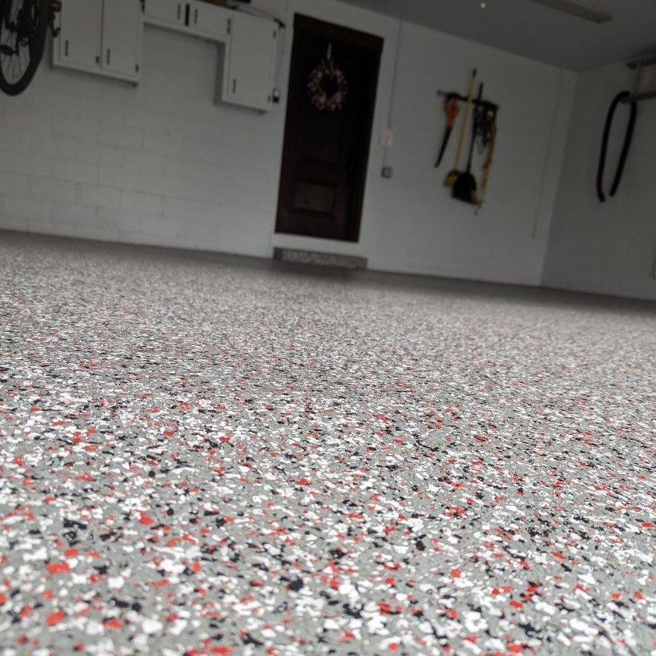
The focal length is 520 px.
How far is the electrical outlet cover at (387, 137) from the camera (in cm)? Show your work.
Endpoints: (388, 127), (386, 148)
True size ≈ 23.9 cm
Apparent size = √((388 − 386)² + (148 − 127)²) = 21 px
Distance from the camera = focal length × true size / apparent size = 520 × 23.9 / 21 = 591.8 cm
